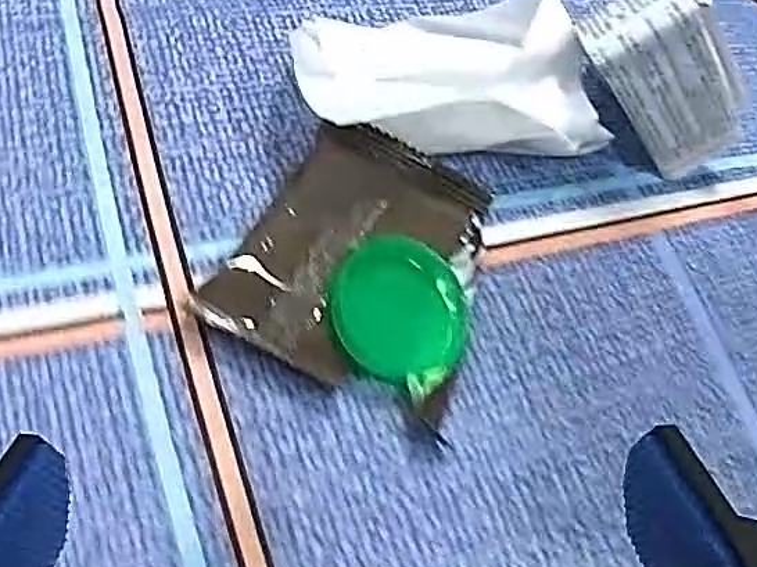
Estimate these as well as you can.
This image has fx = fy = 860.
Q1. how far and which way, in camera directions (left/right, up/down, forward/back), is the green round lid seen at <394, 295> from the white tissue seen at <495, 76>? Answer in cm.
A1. 3.1 cm to the left, then 6.2 cm down, then 2.5 cm back

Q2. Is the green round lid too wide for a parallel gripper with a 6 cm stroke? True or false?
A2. false

